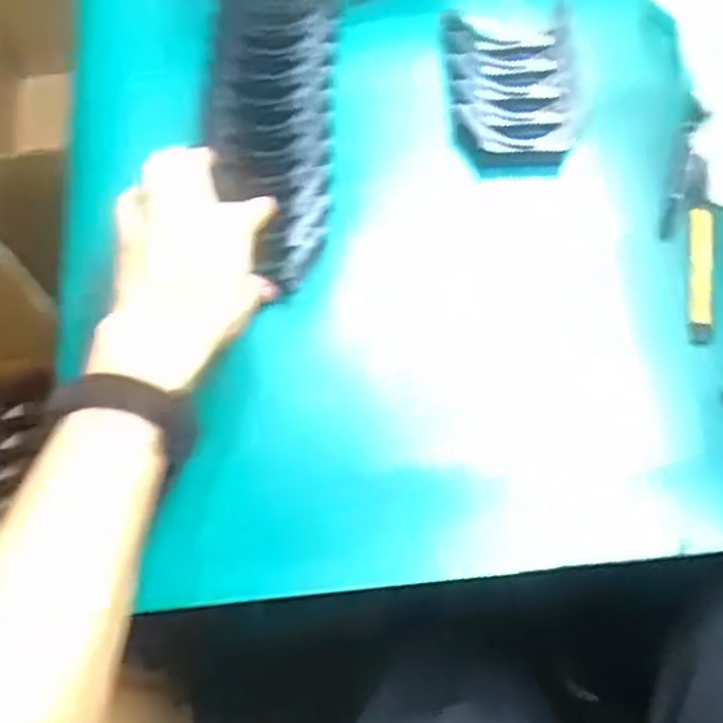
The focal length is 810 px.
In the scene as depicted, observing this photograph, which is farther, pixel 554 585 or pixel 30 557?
pixel 554 585

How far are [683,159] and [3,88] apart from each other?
1.038 m

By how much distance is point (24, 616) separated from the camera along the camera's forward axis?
318 mm

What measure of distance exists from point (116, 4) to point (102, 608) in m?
0.495

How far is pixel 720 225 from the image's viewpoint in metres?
0.541

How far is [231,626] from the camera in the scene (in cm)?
65.3

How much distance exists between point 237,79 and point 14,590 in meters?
0.395

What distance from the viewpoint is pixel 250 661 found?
2.133 ft

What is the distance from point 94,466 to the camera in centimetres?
36.3

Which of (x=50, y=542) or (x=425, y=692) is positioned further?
(x=425, y=692)

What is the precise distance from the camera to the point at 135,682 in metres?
0.624

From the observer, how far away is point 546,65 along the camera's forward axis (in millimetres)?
587

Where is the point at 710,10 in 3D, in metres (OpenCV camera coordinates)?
(0.295, -0.297, 0.695)

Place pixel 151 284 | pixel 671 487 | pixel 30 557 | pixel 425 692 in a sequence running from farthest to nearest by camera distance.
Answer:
pixel 425 692 → pixel 671 487 → pixel 151 284 → pixel 30 557

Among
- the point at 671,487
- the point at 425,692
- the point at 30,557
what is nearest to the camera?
the point at 30,557

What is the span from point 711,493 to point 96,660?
0.387 m

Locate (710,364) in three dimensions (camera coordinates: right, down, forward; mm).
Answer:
(219, 2, 506)

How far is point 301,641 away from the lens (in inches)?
25.90

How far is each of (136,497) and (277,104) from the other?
0.332 meters

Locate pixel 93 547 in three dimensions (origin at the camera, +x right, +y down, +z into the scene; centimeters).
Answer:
(-11.5, 8.0, 34.2)

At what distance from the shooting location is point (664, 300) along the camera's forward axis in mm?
537

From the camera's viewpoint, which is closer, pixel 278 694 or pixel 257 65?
pixel 257 65
